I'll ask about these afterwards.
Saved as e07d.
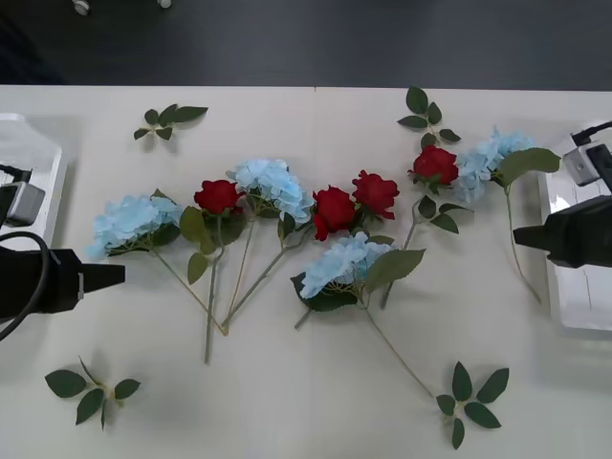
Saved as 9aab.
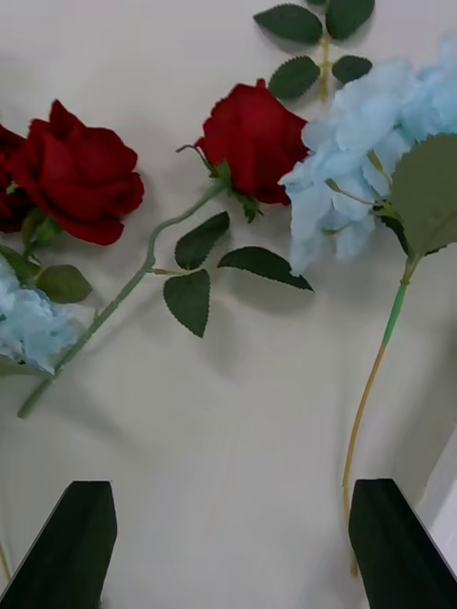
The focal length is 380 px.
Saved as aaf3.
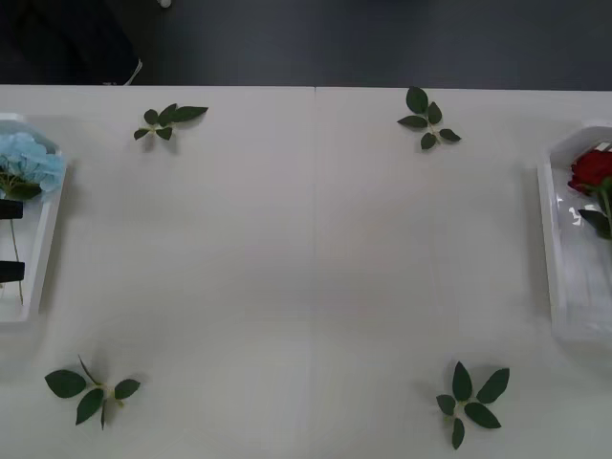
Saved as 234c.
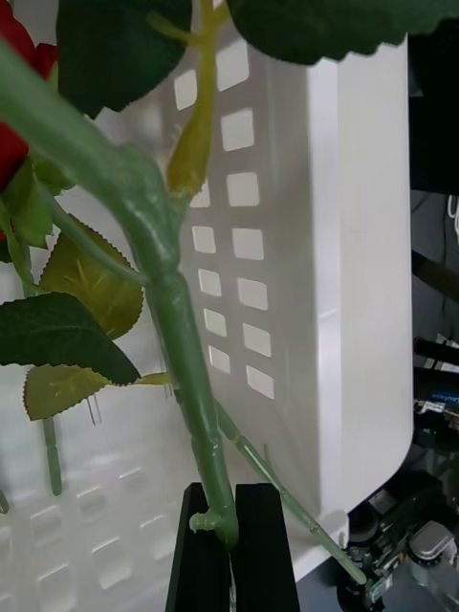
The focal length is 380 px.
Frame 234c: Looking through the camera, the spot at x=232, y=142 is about 16.6 centimeters away.
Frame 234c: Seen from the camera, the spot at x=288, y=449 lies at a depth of 19.5 centimeters.
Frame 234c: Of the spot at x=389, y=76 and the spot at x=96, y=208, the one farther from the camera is the spot at x=389, y=76.
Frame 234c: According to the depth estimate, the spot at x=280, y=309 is 17.1 centimeters from the camera.
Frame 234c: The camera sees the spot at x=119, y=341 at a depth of 22.0 centimeters.
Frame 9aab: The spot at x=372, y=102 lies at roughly 18.7 centimeters from the camera.
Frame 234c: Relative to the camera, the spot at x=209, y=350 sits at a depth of 23.7 centimeters.
